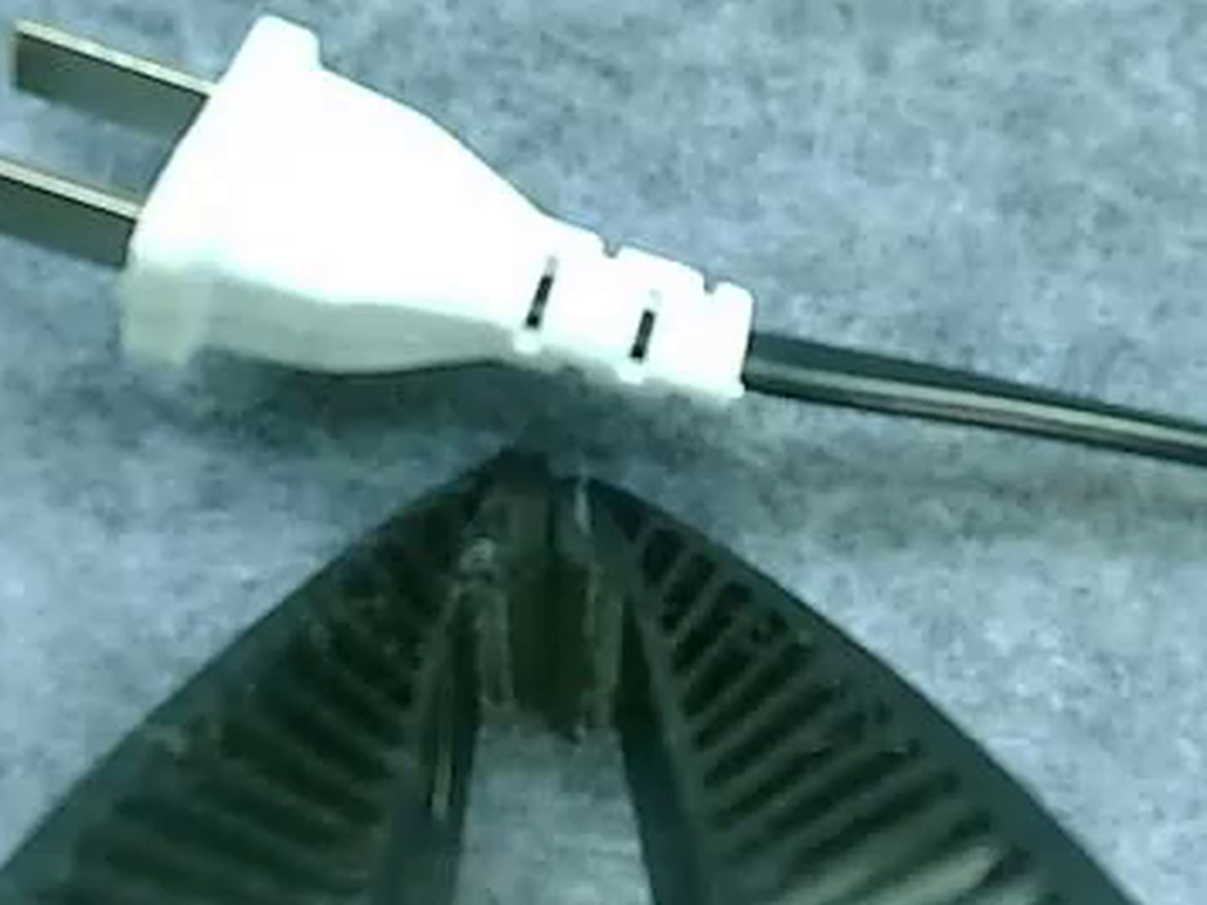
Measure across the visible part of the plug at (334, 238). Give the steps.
Actual size ≈ 2.4 cm
Opposite edges: (326, 370), (345, 81)
Size in pixels = √((345 − 326)² + (370 − 81)²) = 290 px
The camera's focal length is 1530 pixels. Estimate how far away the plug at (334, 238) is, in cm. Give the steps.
Depth = focal length × actual size / size in pixels = 1530 × 2.4 / 290 = 12.7 cm
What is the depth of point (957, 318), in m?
0.156
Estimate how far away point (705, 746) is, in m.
0.098
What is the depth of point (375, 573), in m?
0.114
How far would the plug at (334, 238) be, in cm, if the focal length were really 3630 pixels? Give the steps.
Depth = focal length × actual size / size in pixels = 3630 × 2.4 / 290 = 30.0 cm
